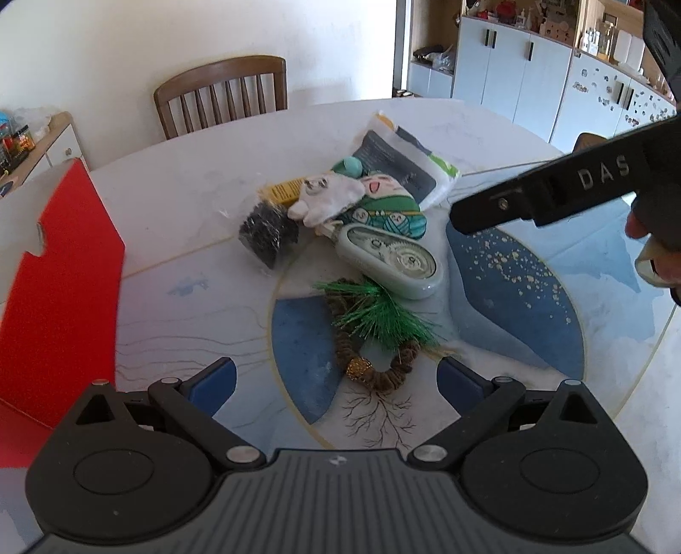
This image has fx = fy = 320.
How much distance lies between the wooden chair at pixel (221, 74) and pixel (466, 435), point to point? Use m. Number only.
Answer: 1.128
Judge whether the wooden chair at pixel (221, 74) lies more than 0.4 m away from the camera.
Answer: yep
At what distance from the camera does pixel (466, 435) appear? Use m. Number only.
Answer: 0.063
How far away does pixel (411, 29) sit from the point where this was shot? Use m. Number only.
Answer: 2.205
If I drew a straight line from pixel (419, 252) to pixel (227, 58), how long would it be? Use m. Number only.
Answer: 1.079
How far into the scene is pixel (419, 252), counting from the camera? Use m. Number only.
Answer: 0.233
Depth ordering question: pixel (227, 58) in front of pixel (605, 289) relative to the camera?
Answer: nope
